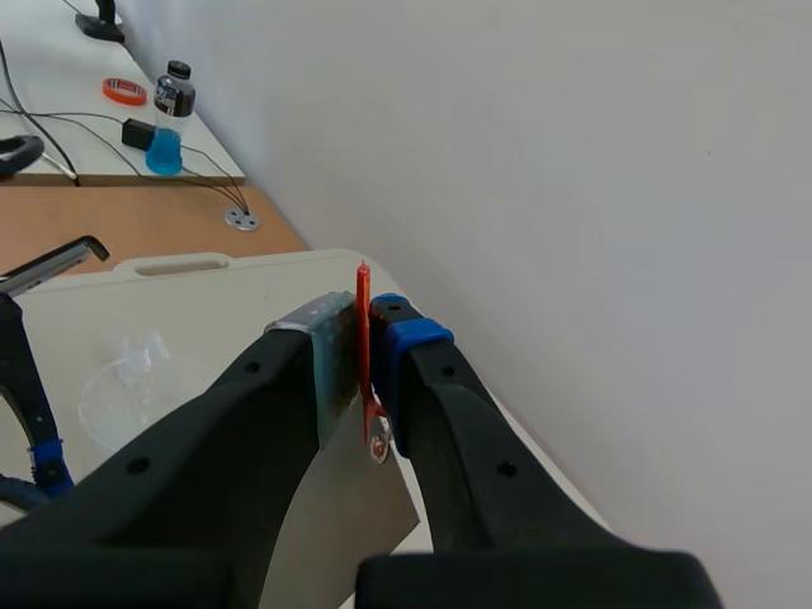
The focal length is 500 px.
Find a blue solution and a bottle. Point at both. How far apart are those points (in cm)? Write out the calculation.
Blue solution: pixel (165, 161), depth ≈ 101.7 cm
Bottle: pixel (173, 89), depth ≈ 91.4 cm
Offset in the image plane ≈ 12.4 cm
Depth offset = 101.7 − 91.4 = 10.3 cm
Distance = √(offset in the image plane² + depth offset²) = √(12.4² + 10.3²) = 16.1 cm
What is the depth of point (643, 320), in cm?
62.0
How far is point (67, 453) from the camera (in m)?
0.371
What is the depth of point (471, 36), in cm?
71.1
